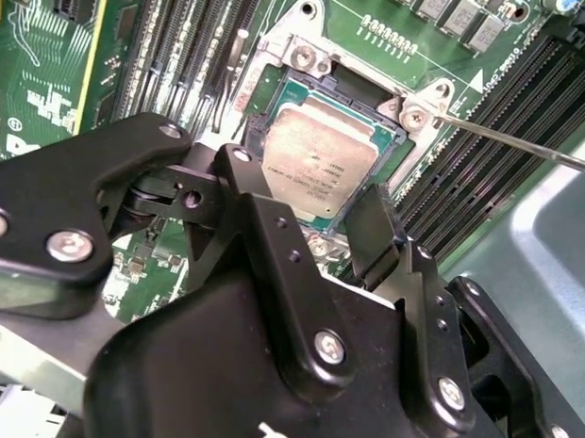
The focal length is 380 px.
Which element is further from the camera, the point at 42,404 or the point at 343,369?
the point at 42,404

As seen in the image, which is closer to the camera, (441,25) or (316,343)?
(316,343)

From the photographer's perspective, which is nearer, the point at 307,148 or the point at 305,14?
the point at 305,14

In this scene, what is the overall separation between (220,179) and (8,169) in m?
0.053

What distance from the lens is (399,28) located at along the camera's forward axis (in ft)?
0.405

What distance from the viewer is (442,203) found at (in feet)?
0.526

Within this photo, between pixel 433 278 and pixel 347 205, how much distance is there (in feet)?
0.187

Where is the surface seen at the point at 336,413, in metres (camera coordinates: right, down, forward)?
(0.008, 0.033, 0.064)

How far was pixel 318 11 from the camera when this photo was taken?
12.0 cm

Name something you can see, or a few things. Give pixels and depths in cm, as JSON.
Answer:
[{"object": "cpu", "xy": [317, 161], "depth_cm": 14.4}, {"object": "thin locking lever", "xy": [520, 144], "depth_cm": 10.4}]

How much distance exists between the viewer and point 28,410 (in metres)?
0.215

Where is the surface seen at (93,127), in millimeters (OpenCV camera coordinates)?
(-65, -30, 122)

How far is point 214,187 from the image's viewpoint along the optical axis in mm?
111

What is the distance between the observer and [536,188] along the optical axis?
0.160m

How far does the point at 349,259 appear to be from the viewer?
18.2 centimetres

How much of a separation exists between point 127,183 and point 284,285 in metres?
0.047

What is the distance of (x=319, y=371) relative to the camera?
0.061 metres

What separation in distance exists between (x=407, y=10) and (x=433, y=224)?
89 mm
